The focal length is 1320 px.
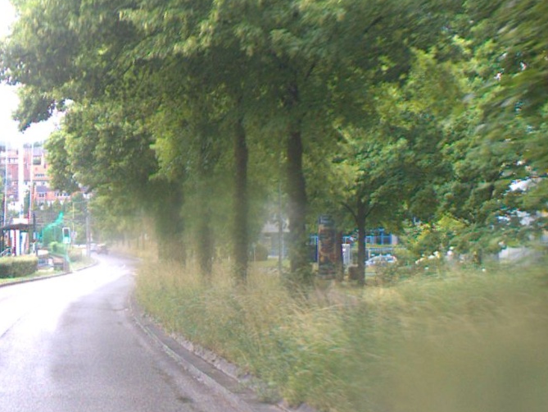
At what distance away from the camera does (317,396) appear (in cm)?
1237

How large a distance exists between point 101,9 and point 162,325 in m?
11.5

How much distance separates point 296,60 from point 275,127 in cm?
86

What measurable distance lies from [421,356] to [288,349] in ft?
10.2

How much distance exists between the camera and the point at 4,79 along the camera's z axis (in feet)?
62.3

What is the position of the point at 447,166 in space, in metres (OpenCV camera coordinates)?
(6.92, -1.52, 54.95)

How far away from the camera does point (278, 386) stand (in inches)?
564

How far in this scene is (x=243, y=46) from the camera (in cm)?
1668

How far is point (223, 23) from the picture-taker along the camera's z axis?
16595mm

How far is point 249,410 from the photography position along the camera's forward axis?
1394 cm

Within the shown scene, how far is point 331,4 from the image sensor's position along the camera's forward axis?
16.9 meters

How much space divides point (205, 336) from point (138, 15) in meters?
5.07

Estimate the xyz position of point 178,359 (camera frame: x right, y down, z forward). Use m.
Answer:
(-1.54, 2.39, 21.53)

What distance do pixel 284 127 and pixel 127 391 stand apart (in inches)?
155

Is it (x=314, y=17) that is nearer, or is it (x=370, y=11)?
(x=314, y=17)

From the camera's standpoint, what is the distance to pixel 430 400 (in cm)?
970

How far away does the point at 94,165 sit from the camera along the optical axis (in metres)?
42.6

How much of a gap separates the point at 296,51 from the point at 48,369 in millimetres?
5704

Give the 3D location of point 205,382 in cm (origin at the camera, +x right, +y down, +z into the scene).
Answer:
(-90, 222, 1750)
